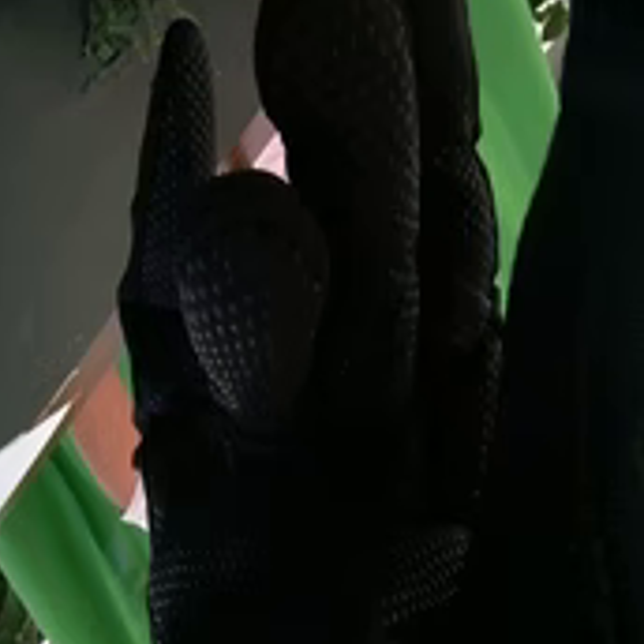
Question: From the camera's point of view, is point (132, 511) or point (76, 559) farther away?
Answer: point (76, 559)

Question: Estimate the real-world distance between point (95, 582) and point (84, 488). Answer in metres. Digits only.
Answer: 0.16

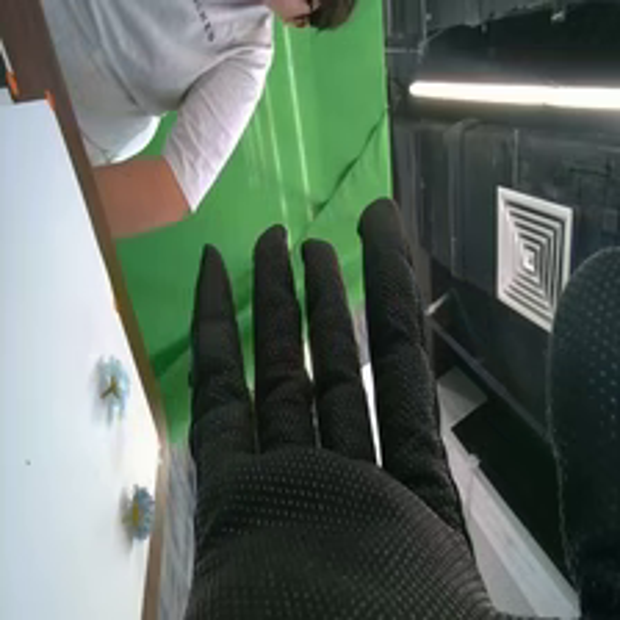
Question: From the camera's point of view, is point (474, 247) or point (460, 319) farther away?
Answer: point (460, 319)

Question: Estimate the real-world distance between point (502, 67) and point (78, 181). Answer in metres. Digits only.
Answer: 2.38

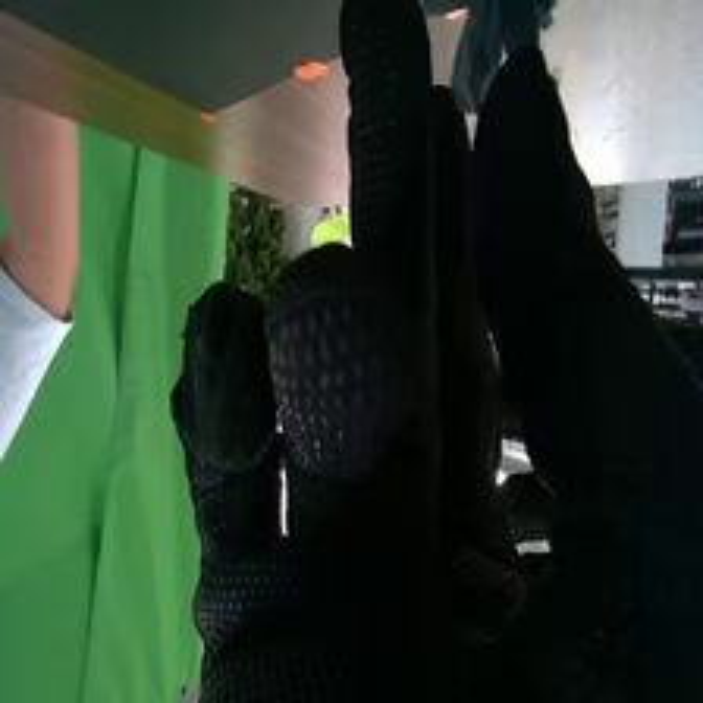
Question: Estimate the real-world distance between point (196, 262) and point (218, 193). Answer in metres. Digits only.
Answer: 0.17

